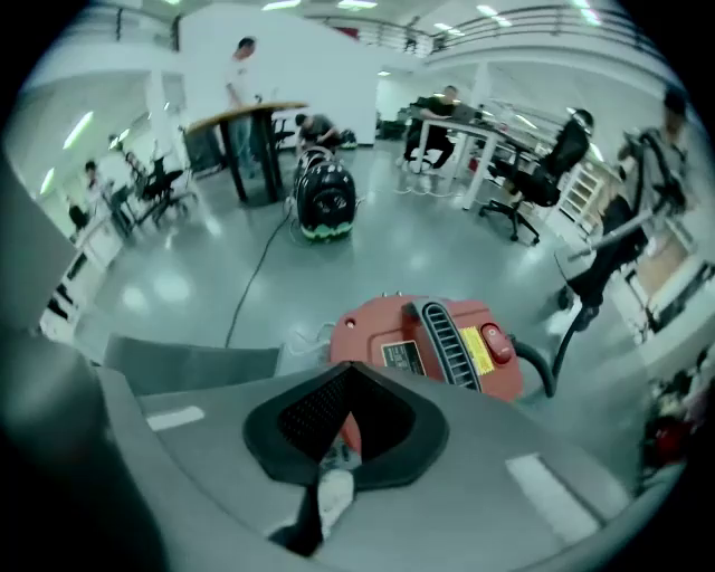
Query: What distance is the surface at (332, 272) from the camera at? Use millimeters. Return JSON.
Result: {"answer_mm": 786}
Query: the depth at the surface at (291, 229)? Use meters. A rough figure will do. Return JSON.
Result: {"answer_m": 1.00}
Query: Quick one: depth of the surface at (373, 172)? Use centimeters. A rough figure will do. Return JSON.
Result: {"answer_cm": 183}
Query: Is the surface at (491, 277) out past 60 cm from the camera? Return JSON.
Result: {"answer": true}
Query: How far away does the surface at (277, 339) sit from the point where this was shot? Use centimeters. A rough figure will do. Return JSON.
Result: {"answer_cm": 57}
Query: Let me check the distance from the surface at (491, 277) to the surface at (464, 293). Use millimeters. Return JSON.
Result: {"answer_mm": 263}
